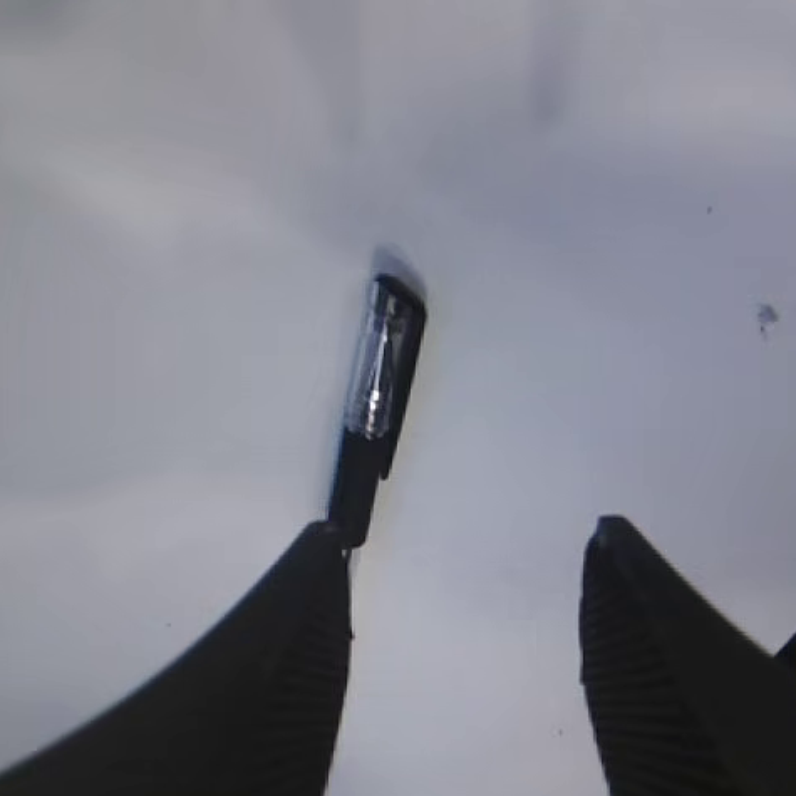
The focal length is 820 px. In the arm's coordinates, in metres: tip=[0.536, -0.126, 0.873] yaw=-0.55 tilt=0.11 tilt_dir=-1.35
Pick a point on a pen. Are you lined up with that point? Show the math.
Pen: pixel (389, 342)
Spot straight below the gripper: (431, 327)
Offset right in the image ≈ -0.010 m
Offset up in the image ≈ -0.003 m
Image right, in the arm's axes = (cos(yaw), sin(yaw)) = (cos(-0.55), sin(-0.55)) = (0.853, -0.523)
Image up, in the arm's axes = (-sin(yaw), cos(yaw)) = (0.523, 0.853)
Move = offset right * image right + offset up * image up = -0.010 * (0.853, -0.523) + (-0.003) * (0.523, 0.853) = (-0.010, 0.003) m
New position = tip + move = (0.536, -0.126) + (-0.010, 0.003) = (0.526, -0.123) m
Length of the move = sqrt((-0.010)^2 + 0.003^2) = 0.010 m
Lined up (within 0.02 m)? 0.010 < 0.02, so yes
